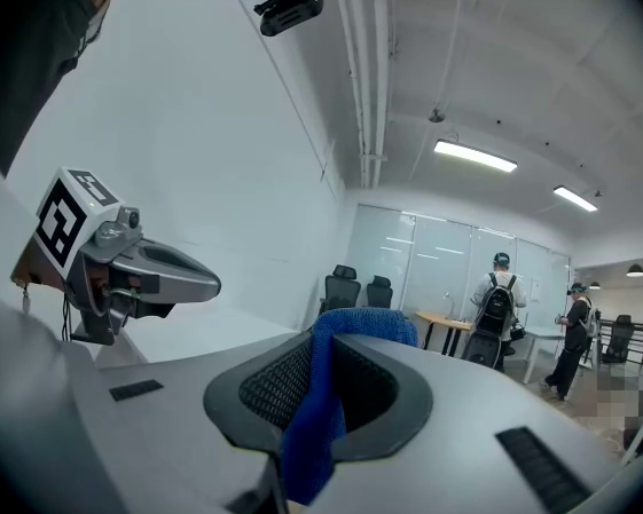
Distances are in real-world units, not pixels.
How distant is the spot at 446,257 from the spot at 445,155? -> roughly 6.5 feet
How distant is the spot at 368,299 from the spot at 464,286? -> roughly 5.7 feet
How distant is the spot at 459,276 from the spot at 238,281? -> roughly 10.5 feet
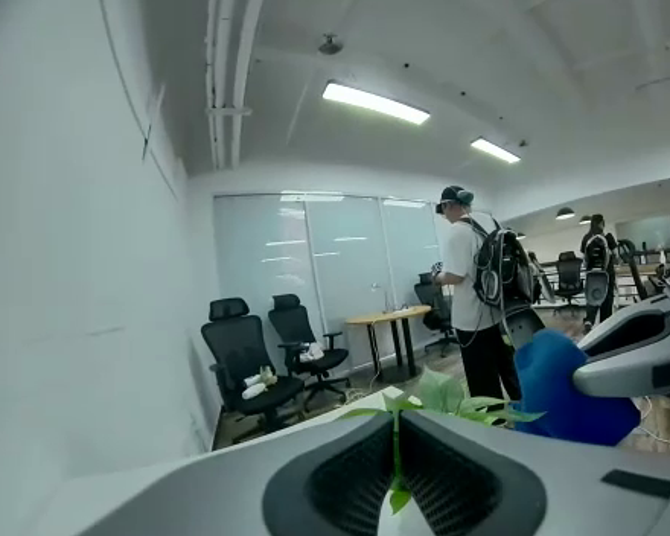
How distant is the spot at 530,113 from the spot at 542,204? -> roughly 6.0 feet
How distant is the spot at 349,375 from the spot at 218,178? -> roughly 9.2 feet
How distant is the spot at 382,221 from the spot at 216,270? -> roughly 7.3 feet
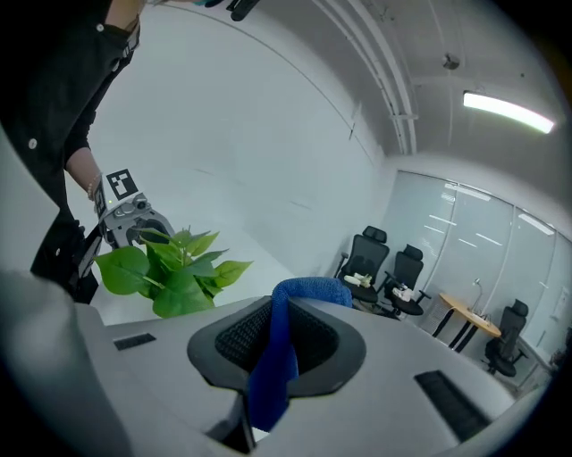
How distant is the spot at 177,159 from the spot at 279,196? -> roughly 2.3 feet
How distant is the spot at 264,119 from the spot at 406,279? -> roughly 8.2 feet
How distant is the spot at 292,237 from the spot at 311,240? -> roughly 0.9 feet
